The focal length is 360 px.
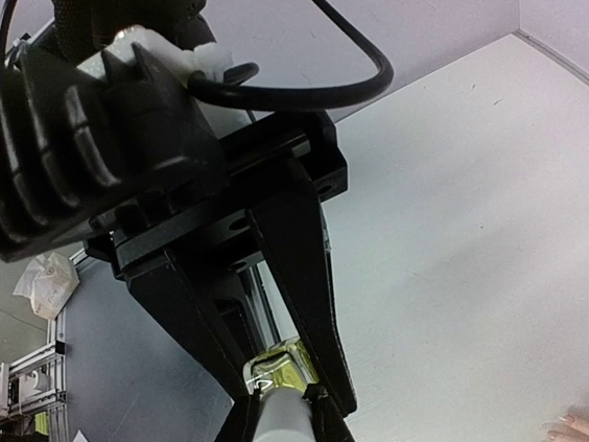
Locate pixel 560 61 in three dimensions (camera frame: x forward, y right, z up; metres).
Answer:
(0.545, 0.543, 0.325)

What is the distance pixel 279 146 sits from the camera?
0.117 metres

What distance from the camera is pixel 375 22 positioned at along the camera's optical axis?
0.569 m

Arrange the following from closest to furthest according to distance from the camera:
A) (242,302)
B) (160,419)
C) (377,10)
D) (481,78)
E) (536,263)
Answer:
(242,302) < (536,263) < (160,419) < (377,10) < (481,78)

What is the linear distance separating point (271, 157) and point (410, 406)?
392mm

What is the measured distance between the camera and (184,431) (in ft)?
1.540

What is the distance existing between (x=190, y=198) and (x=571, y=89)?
2.341 feet

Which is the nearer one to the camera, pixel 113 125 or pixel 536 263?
pixel 113 125

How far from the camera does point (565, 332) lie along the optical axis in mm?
343

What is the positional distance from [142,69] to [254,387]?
0.315 ft

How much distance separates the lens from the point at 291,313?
0.111 m

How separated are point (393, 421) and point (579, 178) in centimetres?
44.0

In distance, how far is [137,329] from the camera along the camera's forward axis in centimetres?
61.3

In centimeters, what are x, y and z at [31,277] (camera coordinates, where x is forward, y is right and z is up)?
(69.3, -62.5, -13.4)

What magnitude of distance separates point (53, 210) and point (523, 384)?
0.469 metres

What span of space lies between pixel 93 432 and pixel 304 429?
69.4cm

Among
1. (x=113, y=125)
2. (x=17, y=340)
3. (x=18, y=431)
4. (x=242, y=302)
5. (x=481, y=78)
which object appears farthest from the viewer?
(x=17, y=340)

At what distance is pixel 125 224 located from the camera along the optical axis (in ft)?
0.371

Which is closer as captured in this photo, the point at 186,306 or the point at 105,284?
the point at 186,306

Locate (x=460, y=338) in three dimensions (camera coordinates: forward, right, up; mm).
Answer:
(401, 207, -145)

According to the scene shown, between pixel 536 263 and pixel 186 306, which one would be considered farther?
pixel 536 263

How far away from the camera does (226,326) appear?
0.397 feet

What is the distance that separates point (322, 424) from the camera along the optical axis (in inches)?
2.95
